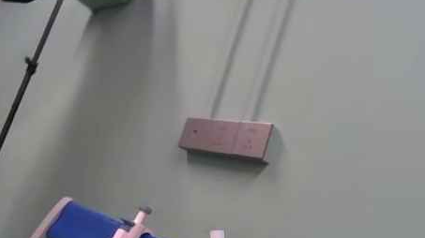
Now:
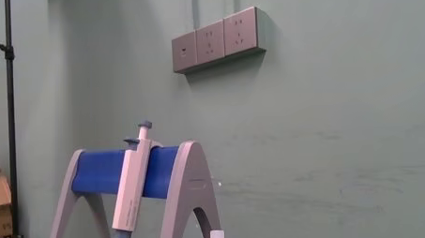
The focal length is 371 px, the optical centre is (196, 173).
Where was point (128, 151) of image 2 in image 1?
[120, 230]
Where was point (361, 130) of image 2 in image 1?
out of view
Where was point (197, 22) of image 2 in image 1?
[215, 113]
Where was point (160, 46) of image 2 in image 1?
[174, 117]
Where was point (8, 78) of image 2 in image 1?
[21, 89]
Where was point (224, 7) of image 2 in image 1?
[244, 111]
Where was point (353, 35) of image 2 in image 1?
[348, 184]
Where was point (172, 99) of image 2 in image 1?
[166, 169]
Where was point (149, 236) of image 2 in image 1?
out of view
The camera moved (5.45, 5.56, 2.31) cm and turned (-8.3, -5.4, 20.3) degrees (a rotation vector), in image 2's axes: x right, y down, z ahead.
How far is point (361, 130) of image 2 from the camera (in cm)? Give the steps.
Match in image 1: out of view, so can't triangulate
Depth ~ 66.9 cm
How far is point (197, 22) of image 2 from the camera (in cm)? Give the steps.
Match in image 1: (215, 113)
Lens distortion: small
With the camera's turn undone = (215, 113) rotated by (8.3, 5.4, -20.3) degrees = (218, 47)
Parallax in y = 47 - 22 = 25 px
Pixels from centre = 47 - 173 = -126 px
Depth = (focal length * move down - pixels from centre * move ahead) / parallax = (371 * 5.56 - (-126) * 2.31) / 25 = (2062.76 - (-291.06)) / 25 = 2353.82 / 25 = 94.2 cm
